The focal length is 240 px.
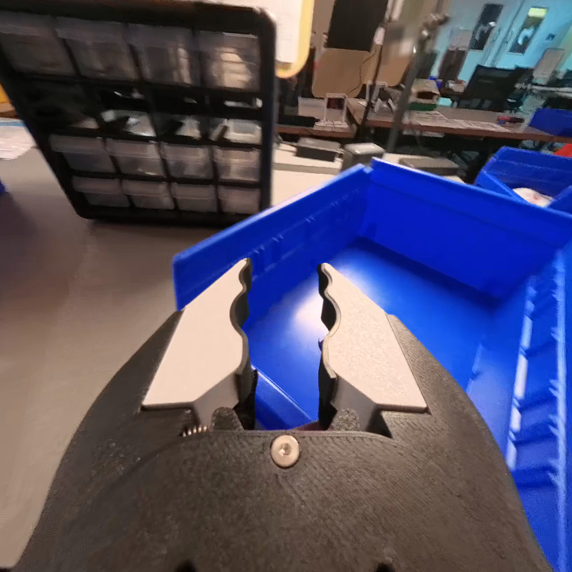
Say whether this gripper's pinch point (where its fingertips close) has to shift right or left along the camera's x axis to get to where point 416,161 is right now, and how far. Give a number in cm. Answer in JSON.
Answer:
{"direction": "right", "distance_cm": 30.4}

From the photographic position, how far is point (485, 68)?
257.9cm

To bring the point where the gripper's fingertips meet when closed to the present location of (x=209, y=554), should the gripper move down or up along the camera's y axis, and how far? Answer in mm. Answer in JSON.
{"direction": "down", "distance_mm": 57}

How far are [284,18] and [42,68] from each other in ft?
1.471

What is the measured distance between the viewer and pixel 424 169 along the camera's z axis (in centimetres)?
53.9

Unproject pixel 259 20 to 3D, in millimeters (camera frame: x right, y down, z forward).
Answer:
(-22, -221, 200)

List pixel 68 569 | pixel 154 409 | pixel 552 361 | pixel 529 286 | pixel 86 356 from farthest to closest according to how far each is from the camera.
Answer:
pixel 529 286
pixel 86 356
pixel 552 361
pixel 154 409
pixel 68 569

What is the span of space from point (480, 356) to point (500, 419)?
9.3 centimetres

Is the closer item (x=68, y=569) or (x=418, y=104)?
(x=68, y=569)

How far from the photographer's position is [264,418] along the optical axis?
14.2 centimetres

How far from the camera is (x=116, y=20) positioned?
20.2 cm

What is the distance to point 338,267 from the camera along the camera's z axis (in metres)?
0.301

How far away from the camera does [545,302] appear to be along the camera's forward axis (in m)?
0.192

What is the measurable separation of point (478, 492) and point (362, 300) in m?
0.065

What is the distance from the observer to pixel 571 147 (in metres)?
2.719

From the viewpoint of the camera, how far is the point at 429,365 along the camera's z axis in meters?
0.075

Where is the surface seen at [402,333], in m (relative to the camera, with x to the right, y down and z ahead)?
(0.042, 0.017, 0.086)

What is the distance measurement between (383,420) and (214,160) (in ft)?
1.022

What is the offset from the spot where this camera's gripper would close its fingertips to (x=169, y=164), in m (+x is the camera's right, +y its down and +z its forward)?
(-0.142, -0.134, 0.142)

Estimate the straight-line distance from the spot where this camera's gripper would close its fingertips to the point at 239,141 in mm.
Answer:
201

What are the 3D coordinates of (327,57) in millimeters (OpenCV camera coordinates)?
(237, -1307, 1370)

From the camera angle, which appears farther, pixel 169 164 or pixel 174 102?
pixel 169 164

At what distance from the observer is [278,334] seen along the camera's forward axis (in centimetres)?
22.8

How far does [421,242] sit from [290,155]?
0.426 m

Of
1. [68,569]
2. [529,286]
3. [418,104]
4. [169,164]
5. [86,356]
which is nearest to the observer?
[68,569]

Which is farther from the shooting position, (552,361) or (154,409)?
(552,361)

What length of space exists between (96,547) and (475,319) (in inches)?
12.62
